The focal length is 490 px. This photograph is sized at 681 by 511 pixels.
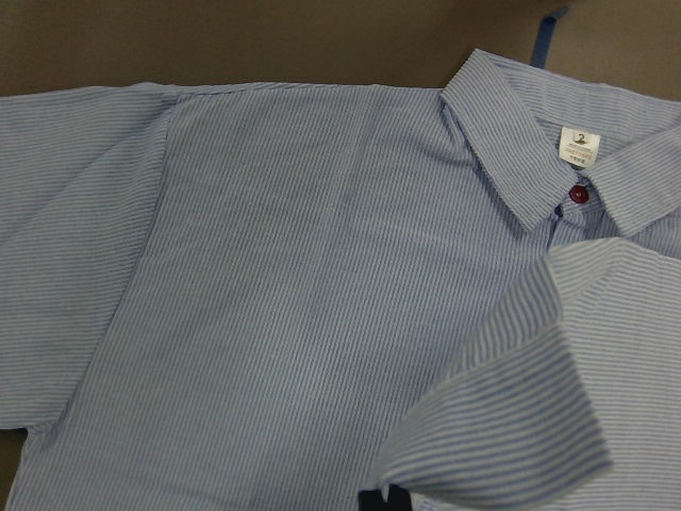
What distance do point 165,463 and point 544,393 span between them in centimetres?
21.5

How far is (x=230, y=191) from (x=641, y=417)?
28.0cm

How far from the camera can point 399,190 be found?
31.8 cm

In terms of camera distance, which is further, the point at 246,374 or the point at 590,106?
the point at 590,106

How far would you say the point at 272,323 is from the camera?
0.299 meters

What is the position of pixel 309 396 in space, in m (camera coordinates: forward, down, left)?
(0.292, 0.085, 0.019)

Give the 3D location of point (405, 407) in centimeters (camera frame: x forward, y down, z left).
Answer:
(29.2, 9.1, -3.8)

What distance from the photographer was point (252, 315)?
30.0 cm

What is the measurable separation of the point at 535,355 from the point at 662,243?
19.0 centimetres

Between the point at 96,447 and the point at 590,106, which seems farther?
the point at 590,106

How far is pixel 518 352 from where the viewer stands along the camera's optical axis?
0.616 feet

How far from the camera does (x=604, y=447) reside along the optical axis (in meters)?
0.163

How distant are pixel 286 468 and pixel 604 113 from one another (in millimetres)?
306

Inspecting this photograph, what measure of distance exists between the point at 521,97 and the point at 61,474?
14.45 inches

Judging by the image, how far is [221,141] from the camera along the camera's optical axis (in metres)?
0.319

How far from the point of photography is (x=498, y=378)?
0.182 meters

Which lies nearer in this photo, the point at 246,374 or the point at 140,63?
the point at 246,374

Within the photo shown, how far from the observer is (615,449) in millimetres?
276

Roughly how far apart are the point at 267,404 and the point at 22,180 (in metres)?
0.210

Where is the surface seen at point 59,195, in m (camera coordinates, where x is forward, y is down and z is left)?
(0.309, -0.037, 0.178)

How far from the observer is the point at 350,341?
0.299 meters
